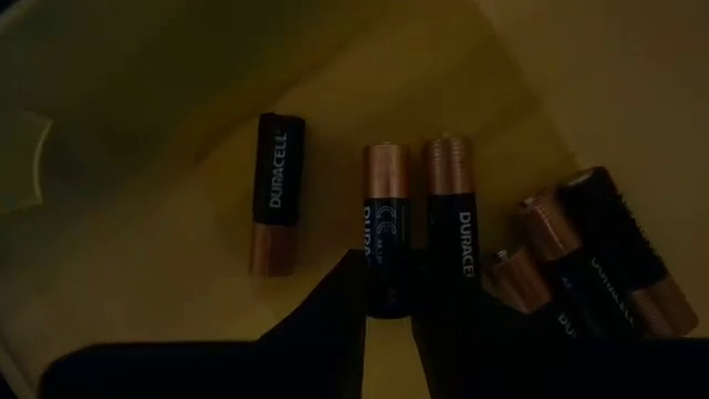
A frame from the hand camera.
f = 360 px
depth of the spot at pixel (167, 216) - 12.4 cm
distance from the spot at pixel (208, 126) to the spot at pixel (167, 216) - 3.5 cm
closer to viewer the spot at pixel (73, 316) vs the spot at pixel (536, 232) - the spot at pixel (536, 232)
